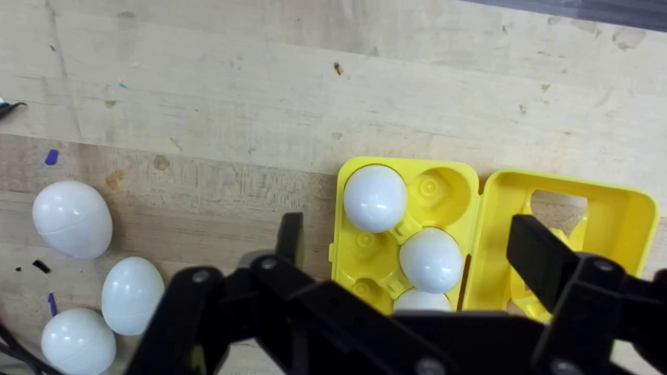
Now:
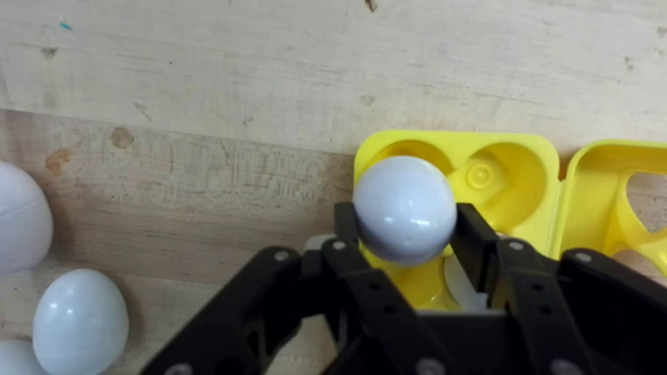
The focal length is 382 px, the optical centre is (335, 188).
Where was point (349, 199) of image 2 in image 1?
[325, 205]
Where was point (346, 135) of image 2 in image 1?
[322, 160]
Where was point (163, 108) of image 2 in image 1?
[191, 141]
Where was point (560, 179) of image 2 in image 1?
[480, 193]
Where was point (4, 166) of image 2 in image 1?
[81, 185]
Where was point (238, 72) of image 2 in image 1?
[245, 116]
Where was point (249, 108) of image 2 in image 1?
[253, 141]
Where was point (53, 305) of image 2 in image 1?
[115, 283]
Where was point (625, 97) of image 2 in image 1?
[521, 132]
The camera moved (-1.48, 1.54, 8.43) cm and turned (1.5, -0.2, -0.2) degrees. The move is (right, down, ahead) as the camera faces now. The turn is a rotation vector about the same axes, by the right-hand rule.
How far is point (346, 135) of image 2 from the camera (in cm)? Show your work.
In image 1: (322, 160)
Lens distortion: small
Without the rotation = (322, 160) rotated by (-1.5, 0.2, 0.2) degrees = (323, 170)
Shift in y = 170 − 135 = 35 px
Pixels from centre = 170 − 188 = -18 px
Depth = (focal length × move down − pixels from centre × move ahead) ÷ shift = (382 × 1.54 − (-18) × 8.43) ÷ 35 = (588.28 − (-151.74)) ÷ 35 = 740.02 ÷ 35 = 21.1 cm
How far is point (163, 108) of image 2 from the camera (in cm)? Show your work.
In image 1: (191, 141)
Lens distortion: small
Without the rotation = (191, 141) rotated by (-1.5, 0.2, 0.2) degrees = (193, 151)
Shift in y = 151 − 108 = 43 px
Pixels from centre = 151 − 188 = -37 px
Depth = (focal length × move down − pixels from centre × move ahead) ÷ shift = (382 × 1.54 − (-37) × 8.43) ÷ 43 = (588.28 − (-311.91)) ÷ 43 = 900.19 ÷ 43 = 20.9 cm
